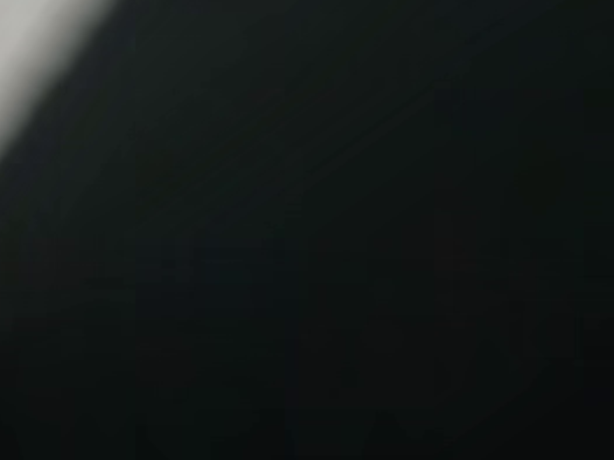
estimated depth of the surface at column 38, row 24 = 72.5 centimeters
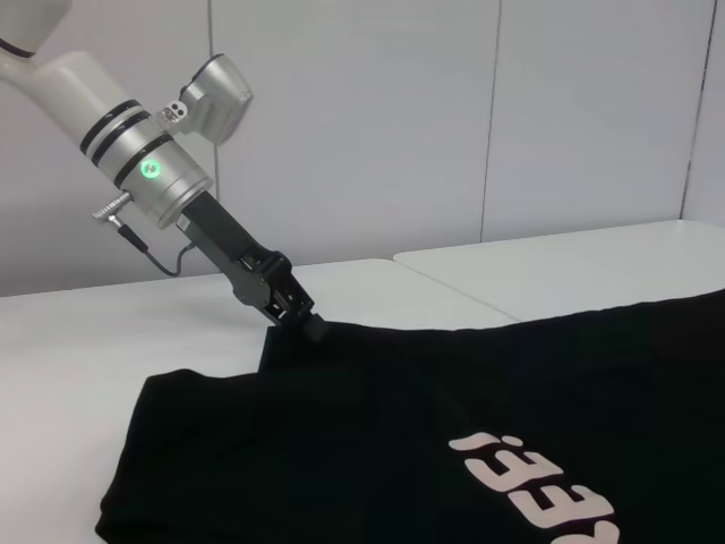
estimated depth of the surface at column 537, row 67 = 99.9 centimeters
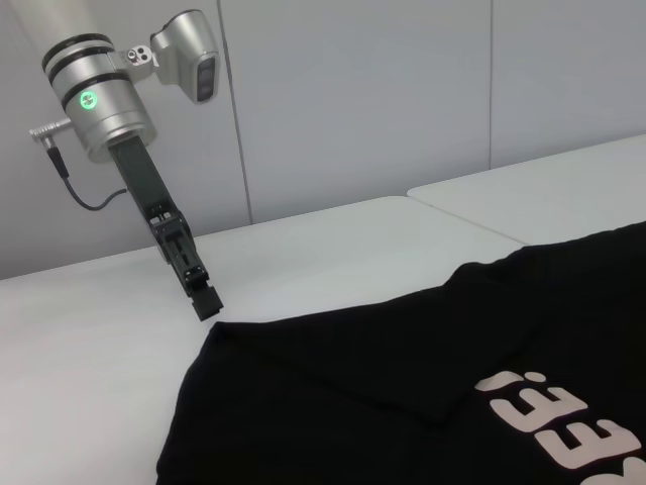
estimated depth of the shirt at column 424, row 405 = 39.4 centimeters
